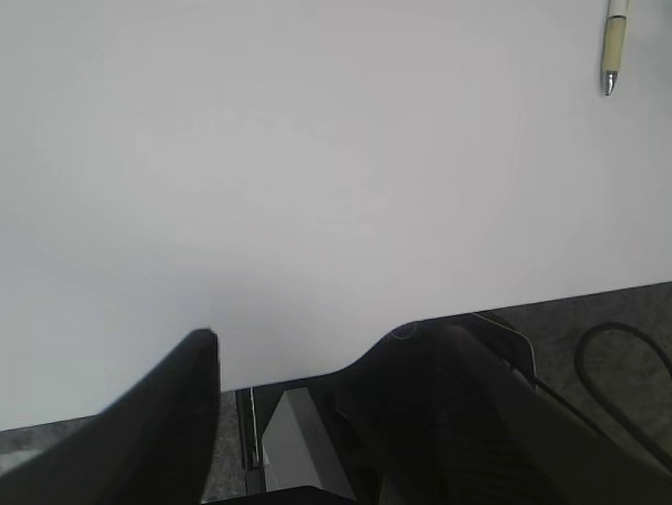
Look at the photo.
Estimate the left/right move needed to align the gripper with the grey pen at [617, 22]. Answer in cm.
19.9 cm to the right
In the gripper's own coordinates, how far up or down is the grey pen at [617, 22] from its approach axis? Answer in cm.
6.6 cm up
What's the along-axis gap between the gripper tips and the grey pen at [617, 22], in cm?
29.8 cm
